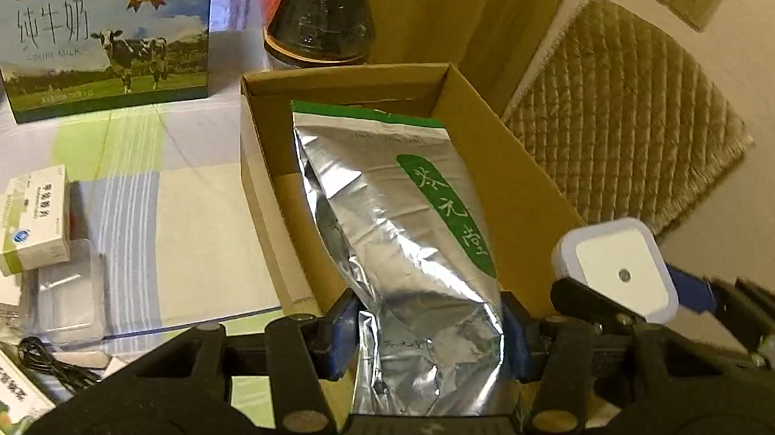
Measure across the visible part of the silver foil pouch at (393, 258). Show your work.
True size ~ 5.1 cm
Endpoints: (339, 270), (486, 238)
Size in the image = sqrt((486 - 339)**2 + (270 - 238)**2) = 150 px
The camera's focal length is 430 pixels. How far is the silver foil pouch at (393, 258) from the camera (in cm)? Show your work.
Distance = focal length * true size / size in the image = 430 * 5.1 / 150 = 14.6 cm
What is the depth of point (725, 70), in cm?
56.8
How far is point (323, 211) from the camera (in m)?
0.14
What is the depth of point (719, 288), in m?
0.20
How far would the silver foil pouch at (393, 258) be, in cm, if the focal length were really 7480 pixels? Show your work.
Distance = focal length * true size / size in the image = 7480 * 5.1 / 150 = 254.3 cm
